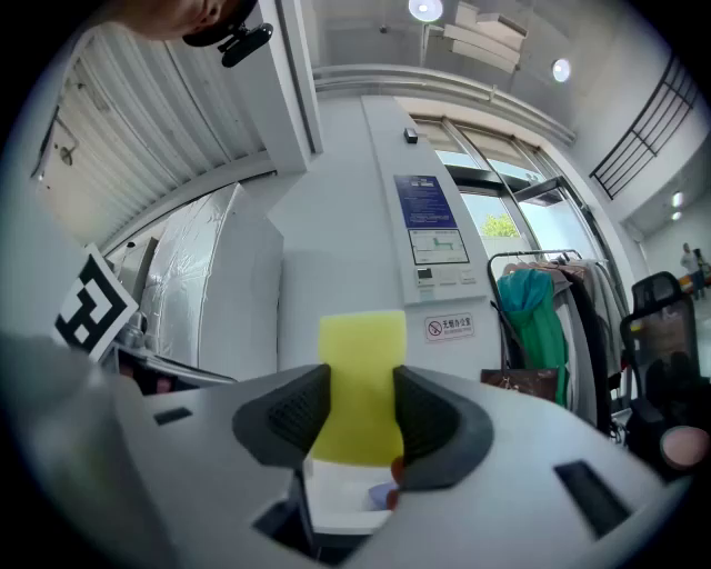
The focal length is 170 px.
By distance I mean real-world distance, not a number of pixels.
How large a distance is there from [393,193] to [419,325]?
0.778 meters

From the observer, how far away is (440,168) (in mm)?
1063

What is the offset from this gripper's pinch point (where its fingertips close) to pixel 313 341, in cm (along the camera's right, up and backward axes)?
(-19.7, -20.4, -59.6)

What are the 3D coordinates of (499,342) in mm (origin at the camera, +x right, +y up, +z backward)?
(661, -283, -638)

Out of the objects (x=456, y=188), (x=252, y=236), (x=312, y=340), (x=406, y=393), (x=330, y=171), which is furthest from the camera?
(x=330, y=171)

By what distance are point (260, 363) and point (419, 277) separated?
0.729m

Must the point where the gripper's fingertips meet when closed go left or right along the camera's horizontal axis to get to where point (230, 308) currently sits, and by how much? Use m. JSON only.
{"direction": "left", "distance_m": 0.358}

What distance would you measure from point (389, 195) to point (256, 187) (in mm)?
1046

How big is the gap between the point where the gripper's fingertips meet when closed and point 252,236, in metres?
0.613

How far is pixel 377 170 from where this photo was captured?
3.564ft

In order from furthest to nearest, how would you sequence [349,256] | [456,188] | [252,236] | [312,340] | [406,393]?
1. [456,188]
2. [349,256]
3. [312,340]
4. [252,236]
5. [406,393]

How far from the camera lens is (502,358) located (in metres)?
0.600

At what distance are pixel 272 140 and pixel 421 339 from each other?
1.518 metres

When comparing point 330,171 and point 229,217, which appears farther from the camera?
point 330,171

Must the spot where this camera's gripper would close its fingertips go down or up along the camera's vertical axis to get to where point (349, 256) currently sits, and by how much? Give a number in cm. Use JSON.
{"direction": "up", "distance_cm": 19.2}

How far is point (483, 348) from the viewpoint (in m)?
0.660

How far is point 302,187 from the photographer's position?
3.461 ft

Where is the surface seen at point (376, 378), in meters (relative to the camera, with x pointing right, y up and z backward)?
(0.010, -0.061, -0.100)

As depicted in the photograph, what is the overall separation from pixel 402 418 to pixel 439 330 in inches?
27.97

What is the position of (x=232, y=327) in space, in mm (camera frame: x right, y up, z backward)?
(-360, -124, -400)

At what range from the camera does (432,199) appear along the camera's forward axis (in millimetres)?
928

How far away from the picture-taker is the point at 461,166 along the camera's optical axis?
4.905ft

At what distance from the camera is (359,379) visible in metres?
0.101

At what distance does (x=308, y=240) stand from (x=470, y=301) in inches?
35.78

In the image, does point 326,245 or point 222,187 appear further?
point 222,187

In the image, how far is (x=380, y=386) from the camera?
3.86 inches

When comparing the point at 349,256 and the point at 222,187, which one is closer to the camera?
the point at 349,256
